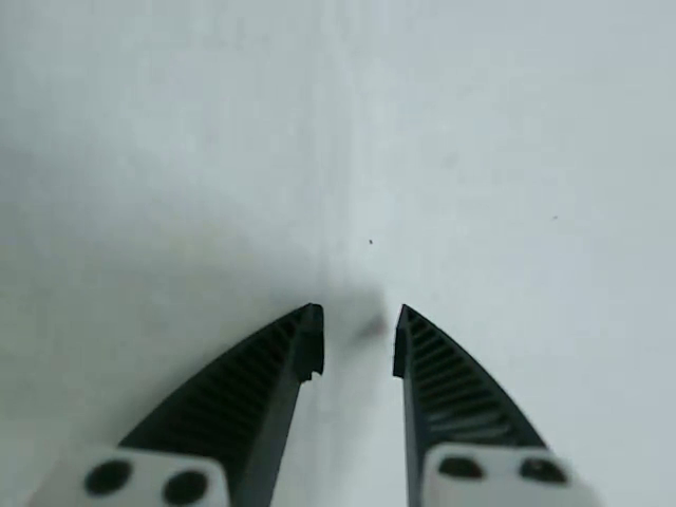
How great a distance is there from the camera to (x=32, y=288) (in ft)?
0.36

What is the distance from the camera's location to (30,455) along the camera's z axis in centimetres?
11.2

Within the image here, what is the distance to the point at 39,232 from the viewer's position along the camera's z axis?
10.9 centimetres

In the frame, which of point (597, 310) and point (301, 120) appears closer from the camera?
point (301, 120)

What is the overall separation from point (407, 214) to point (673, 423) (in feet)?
0.40

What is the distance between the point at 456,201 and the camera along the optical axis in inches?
5.25

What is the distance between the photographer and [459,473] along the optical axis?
7.4cm

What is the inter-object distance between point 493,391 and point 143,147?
94 mm

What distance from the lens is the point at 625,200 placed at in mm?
147

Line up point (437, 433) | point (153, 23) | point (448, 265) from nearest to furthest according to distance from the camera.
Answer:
point (437, 433), point (153, 23), point (448, 265)

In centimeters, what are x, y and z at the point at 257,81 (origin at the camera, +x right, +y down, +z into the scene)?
(-1.8, -4.0, 11.7)

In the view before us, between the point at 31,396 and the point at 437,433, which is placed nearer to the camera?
the point at 437,433

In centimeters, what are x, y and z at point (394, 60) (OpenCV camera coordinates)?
(1.6, -4.9, 12.6)

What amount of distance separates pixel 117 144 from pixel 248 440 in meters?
0.07

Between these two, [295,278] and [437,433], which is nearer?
[437,433]

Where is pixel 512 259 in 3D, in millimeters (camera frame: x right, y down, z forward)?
(52, 4, 139)

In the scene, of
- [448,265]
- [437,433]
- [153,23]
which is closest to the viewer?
[437,433]

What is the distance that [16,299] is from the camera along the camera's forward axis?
0.357 ft

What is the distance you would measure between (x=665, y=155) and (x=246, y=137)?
0.13 metres

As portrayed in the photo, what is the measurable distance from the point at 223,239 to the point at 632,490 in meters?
0.16

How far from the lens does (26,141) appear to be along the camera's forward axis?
10.7 cm

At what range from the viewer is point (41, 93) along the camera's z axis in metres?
0.11

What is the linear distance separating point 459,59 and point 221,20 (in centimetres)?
6.3
